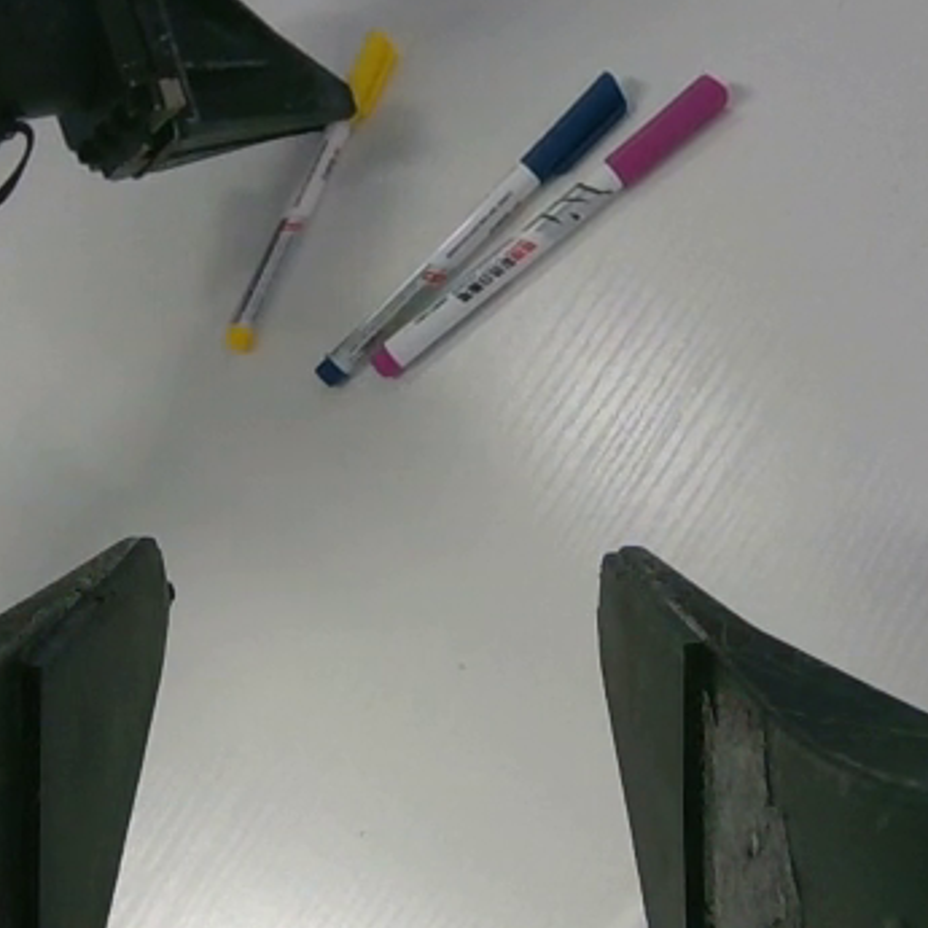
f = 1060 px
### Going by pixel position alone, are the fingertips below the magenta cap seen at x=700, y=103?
yes

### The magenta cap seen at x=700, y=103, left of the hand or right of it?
right

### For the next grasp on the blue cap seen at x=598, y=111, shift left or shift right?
right

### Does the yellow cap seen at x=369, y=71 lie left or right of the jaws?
left

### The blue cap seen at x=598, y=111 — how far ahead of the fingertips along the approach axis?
approx. 22.1cm

